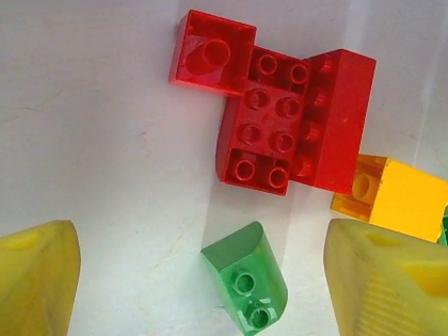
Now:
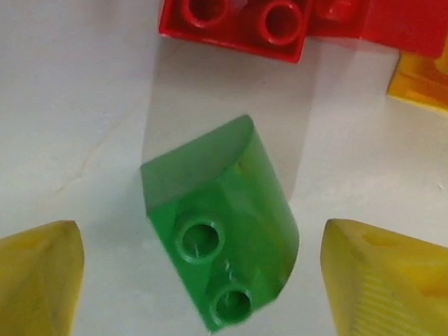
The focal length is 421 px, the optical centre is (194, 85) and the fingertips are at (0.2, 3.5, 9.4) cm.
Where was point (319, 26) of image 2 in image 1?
[294, 179]
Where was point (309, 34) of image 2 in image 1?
[289, 180]
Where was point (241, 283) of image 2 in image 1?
[264, 306]
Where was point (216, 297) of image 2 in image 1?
[251, 314]
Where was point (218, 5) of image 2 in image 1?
[250, 170]
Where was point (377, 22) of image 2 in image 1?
[320, 178]
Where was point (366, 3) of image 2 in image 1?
[315, 169]
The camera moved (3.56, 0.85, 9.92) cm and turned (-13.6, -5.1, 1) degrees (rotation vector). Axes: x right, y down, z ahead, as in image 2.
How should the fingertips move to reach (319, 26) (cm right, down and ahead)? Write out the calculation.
Same point in image 1: (294, 179)
Lens distortion: small
With the camera's turn undone = (294, 179) rotated by (13.6, 5.1, -1) degrees = (333, 76)
Disparity in y = 76 - 26 = 50 px
Pixels from centre = 76 - 85 = -9 px
Depth = (focal length * move down - pixels from centre * move ahead) / disparity = (421 * 0.85 - (-9) * 9.92) / 50 = (357.85 - (-89.28)) / 50 = 447.13 / 50 = 8.9 cm
Right of the camera = (x - centre x) * depth / focal length = (319 - 194) * 8.9 / 421 = 2.6 cm
Down from the camera = (y - centre y) * depth / focal length = (26 - 85) * 8.9 / 421 = -1.2 cm
From the fingertips = (right, down, depth) - fingertips = (2.6, -1.2, 8.9) - (0.2, 3.5, 9.4) = (2.4, -4.7, -0.5) cm
Between the fingers? no
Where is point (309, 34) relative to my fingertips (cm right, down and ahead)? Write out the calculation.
Same point in image 1: (289, 180)
Lens distortion: small
With the camera's turn undone = (289, 180) rotated by (13.6, 5.1, -1) degrees = (327, 78)
Disparity in y = 78 - 34 = 44 px
Pixels from centre = 78 - 85 = -7 px
Depth = (focal length * move down - pixels from centre * move ahead) / disparity = (421 * 0.85 - (-7) * 9.92) / 44 = (357.85 - (-69.44)) / 44 = 427.29 / 44 = 9.7 cm
Right of the camera = (x - centre x) * depth / focal length = (309 - 194) * 9.7 / 421 = 2.6 cm
Down from the camera = (y - centre y) * depth / focal length = (34 - 85) * 9.7 / 421 = -1.2 cm
From the fingertips = (right, down, depth) - fingertips = (2.6, -1.2, 9.7) - (0.2, 3.5, 9.4) = (2.4, -4.7, 0.3) cm
Between the fingers? no
